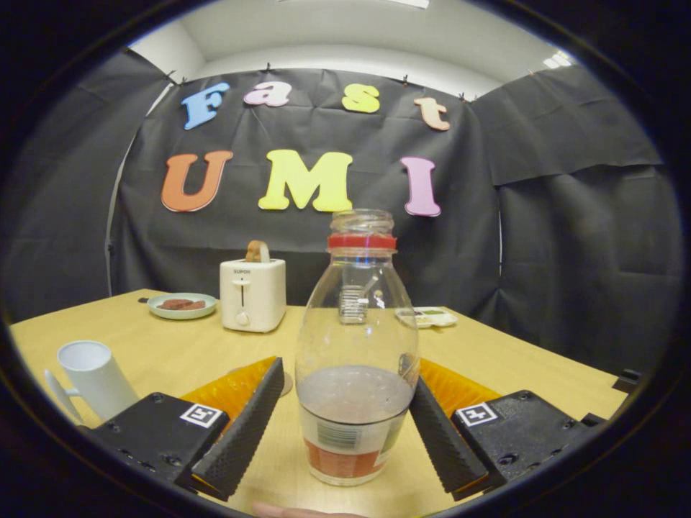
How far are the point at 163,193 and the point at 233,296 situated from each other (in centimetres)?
72.4

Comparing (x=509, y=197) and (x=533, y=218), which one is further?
(x=509, y=197)

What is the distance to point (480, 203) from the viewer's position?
92.2cm

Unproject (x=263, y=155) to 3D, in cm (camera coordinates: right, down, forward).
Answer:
(-32.1, -47.5, 80.9)

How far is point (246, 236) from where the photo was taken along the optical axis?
2.546 feet

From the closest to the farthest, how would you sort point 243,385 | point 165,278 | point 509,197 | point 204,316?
point 243,385 → point 204,316 → point 165,278 → point 509,197

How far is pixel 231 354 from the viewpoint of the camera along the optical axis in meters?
0.339

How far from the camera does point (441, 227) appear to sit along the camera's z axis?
89.0 cm

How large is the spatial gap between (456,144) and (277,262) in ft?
3.371

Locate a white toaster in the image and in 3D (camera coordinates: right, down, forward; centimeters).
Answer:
(253, 295), at (-18.7, 8.3, 44.6)

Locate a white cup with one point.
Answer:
(92,378)

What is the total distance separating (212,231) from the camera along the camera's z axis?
2.488 ft

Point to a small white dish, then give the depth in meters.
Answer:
(428, 316), 0.558 meters

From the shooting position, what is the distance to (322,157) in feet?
2.761

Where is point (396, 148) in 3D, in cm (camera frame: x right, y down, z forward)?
(21.8, -54.4, 89.2)

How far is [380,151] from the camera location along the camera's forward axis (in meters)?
0.882

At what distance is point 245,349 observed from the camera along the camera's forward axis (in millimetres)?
367

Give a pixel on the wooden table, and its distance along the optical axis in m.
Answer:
(160, 353), 0.279 m

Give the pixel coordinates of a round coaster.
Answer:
(286,384)

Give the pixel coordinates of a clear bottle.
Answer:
(356,324)

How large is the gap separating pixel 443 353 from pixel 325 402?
0.366 meters

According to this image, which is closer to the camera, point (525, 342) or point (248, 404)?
point (248, 404)

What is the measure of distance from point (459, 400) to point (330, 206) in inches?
31.90
